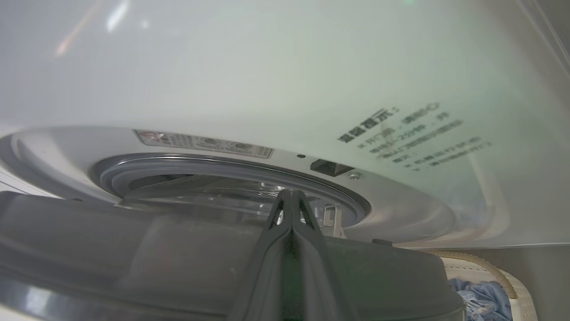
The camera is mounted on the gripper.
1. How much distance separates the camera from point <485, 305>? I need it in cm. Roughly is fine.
approx. 34 centimeters
